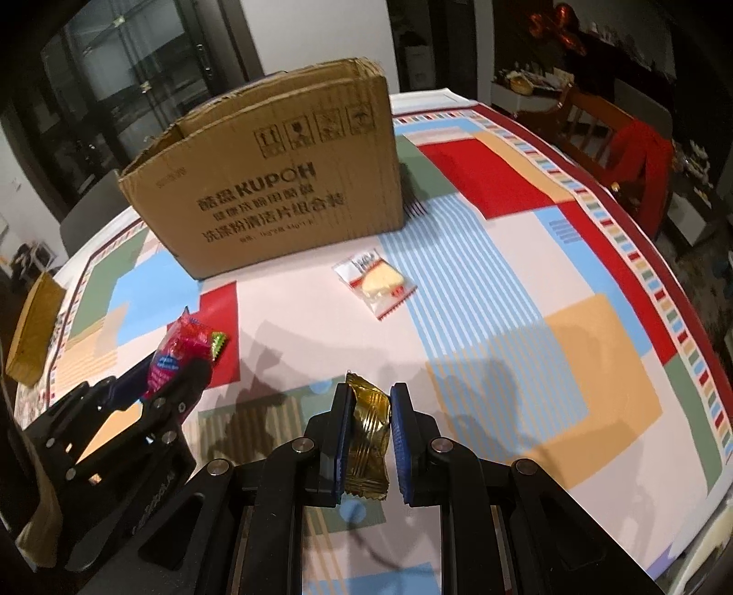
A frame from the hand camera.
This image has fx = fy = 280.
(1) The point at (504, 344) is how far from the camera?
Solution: 19 cm.
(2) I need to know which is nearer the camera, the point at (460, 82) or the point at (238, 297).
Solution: The point at (238, 297).
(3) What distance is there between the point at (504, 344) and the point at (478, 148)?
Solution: 30 cm.
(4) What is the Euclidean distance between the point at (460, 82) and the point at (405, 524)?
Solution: 327 cm.
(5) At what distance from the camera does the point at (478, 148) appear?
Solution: 33 cm.
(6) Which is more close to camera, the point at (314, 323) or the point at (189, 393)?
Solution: The point at (189, 393).
